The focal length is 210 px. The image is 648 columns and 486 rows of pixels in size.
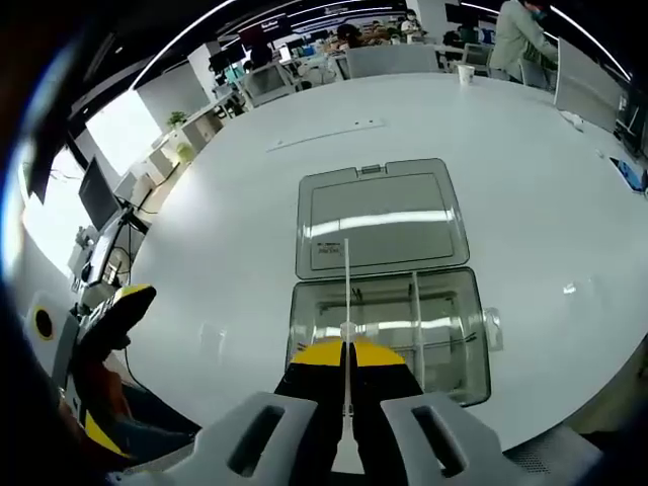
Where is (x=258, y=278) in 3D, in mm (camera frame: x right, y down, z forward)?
(-108, 43, 266)

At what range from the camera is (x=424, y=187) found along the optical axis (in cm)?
20.3

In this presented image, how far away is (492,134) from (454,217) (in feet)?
1.12

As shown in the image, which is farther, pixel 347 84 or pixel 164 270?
pixel 347 84

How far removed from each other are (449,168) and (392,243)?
0.20 m

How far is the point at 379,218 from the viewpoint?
8.21 inches

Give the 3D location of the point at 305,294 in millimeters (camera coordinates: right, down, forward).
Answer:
(-32, 45, 194)

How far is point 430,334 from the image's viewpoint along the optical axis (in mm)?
178

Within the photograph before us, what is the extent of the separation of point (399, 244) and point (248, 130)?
757 mm

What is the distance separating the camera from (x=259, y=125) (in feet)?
2.16

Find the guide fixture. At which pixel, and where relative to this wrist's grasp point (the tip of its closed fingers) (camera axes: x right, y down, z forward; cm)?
[390, 339], offset (3.7, 3.4, 5.8)

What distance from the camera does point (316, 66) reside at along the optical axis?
1810 millimetres

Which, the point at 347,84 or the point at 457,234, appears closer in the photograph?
the point at 457,234

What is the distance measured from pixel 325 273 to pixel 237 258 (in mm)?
170

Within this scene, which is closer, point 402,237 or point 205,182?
point 402,237

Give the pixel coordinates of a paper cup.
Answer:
(467, 74)

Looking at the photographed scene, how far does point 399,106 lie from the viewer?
18.56 inches

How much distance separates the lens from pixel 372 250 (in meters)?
0.20

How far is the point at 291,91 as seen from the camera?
60.61 inches
